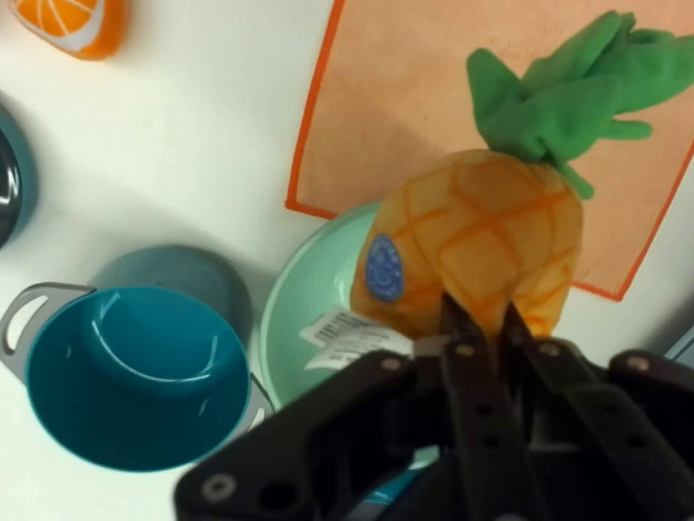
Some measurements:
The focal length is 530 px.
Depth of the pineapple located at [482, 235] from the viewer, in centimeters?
15.5 cm.
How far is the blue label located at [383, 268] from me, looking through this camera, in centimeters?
17.3 cm.
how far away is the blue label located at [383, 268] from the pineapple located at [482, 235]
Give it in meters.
0.035 m.
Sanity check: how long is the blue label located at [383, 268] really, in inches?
0.9 in.
